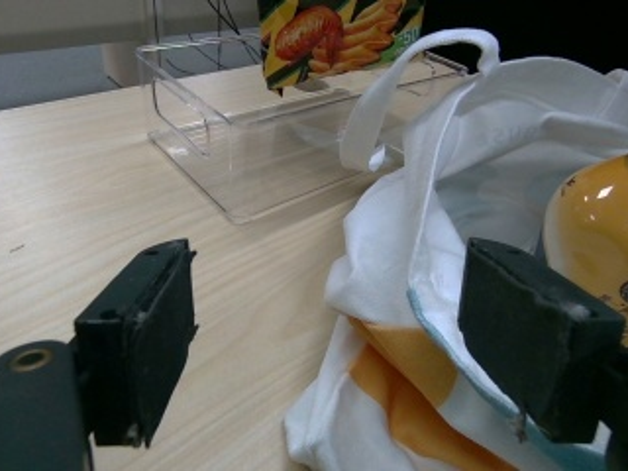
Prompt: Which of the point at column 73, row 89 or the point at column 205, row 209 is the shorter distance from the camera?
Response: point at column 205, row 209

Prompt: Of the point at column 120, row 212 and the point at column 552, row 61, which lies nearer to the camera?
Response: point at column 552, row 61

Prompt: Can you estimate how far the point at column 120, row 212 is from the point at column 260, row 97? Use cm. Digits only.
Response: 24.2

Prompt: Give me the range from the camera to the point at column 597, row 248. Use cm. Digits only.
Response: 14.0

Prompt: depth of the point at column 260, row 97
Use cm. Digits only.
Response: 48.0

